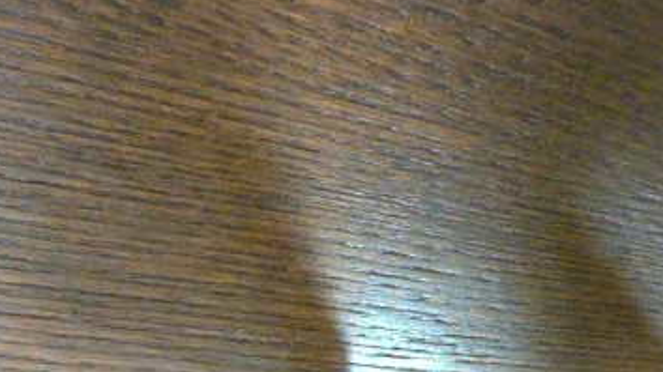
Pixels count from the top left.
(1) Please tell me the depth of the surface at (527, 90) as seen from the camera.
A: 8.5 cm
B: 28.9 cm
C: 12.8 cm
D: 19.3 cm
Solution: A
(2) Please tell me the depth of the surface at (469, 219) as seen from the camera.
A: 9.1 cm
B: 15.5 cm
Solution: A
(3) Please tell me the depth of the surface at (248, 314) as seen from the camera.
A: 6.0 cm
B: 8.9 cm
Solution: B
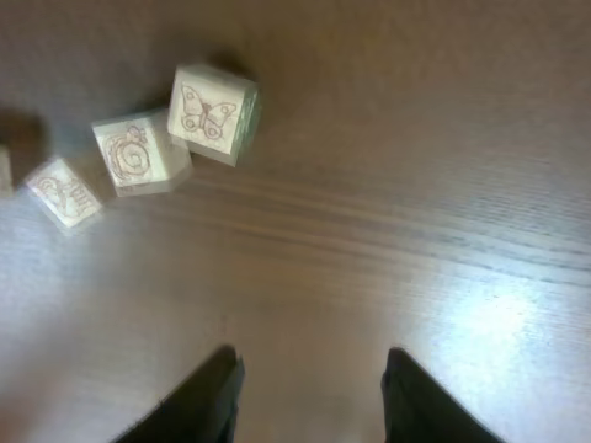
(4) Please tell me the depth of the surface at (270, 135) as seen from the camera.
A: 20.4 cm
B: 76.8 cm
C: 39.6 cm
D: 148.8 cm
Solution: A
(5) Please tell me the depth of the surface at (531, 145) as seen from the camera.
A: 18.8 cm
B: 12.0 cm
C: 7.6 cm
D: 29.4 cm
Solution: A
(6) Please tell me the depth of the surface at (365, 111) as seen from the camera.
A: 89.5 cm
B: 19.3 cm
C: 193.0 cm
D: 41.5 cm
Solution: B
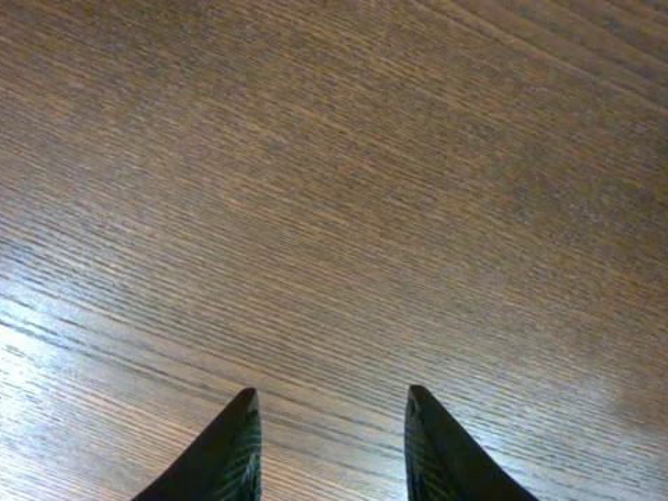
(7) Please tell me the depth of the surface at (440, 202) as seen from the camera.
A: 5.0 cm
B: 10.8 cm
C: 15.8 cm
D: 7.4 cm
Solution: C
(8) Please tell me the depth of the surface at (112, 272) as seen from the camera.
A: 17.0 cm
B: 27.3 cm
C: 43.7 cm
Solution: A
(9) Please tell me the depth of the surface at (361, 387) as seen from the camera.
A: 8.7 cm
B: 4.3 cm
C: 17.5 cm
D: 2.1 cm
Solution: C
